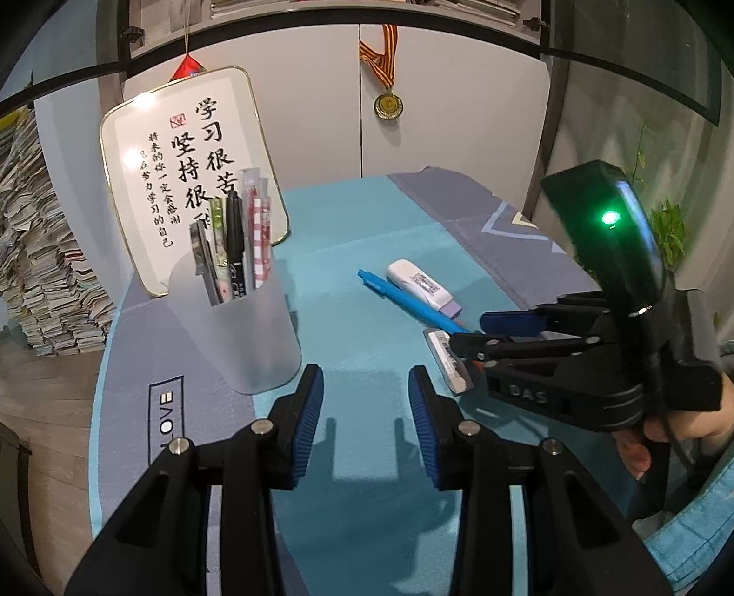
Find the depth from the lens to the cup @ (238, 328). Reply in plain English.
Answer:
The distance between the lens and the cup @ (238, 328) is 14.5 centimeters.
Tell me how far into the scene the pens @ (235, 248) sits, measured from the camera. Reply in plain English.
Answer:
The camera is separated from the pens @ (235, 248) by 16.7 centimeters.
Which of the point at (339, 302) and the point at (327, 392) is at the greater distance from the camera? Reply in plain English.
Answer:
Of the point at (339, 302) and the point at (327, 392), the one with the larger depth is the point at (339, 302).
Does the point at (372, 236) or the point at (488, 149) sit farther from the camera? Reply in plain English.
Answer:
Comparing the point at (488, 149) and the point at (372, 236), the more distant object is the point at (488, 149).
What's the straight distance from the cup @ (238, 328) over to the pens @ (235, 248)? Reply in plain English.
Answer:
The cup @ (238, 328) and the pens @ (235, 248) are 5.5 centimeters apart.
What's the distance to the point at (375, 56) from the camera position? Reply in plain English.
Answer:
Relative to the camera, the point at (375, 56) sits at a depth of 42.1 centimeters.
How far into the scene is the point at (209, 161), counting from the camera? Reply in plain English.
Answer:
The camera's distance to the point at (209, 161) comes out to 25.6 centimeters.
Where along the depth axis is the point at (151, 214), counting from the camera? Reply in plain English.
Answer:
From the lens, the point at (151, 214) is about 23.6 centimeters away.
